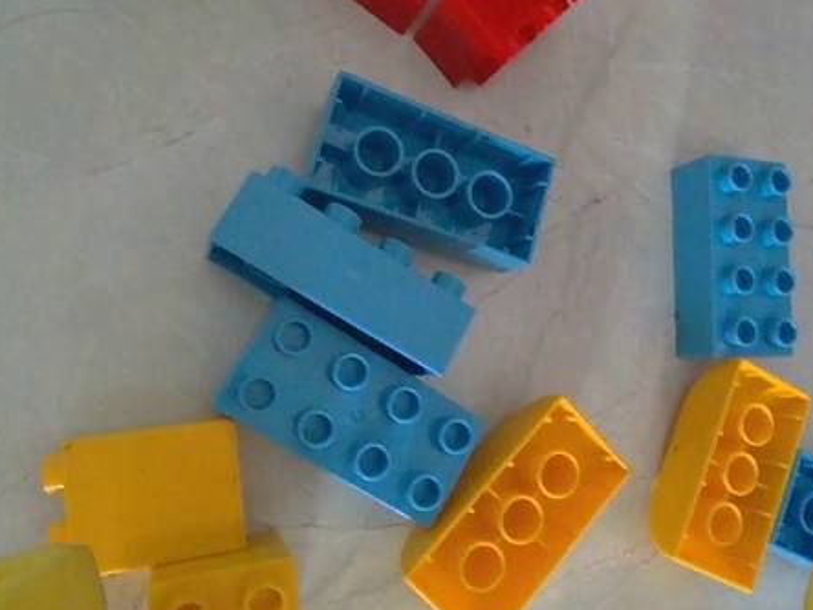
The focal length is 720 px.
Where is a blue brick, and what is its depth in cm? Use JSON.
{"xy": [729, 207], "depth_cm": 22.5}
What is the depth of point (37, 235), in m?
0.175
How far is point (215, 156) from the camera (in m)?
0.191
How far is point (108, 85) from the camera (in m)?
0.183
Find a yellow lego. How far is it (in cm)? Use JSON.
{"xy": [542, 473], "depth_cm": 19.8}
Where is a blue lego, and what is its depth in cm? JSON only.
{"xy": [433, 180], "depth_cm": 19.5}
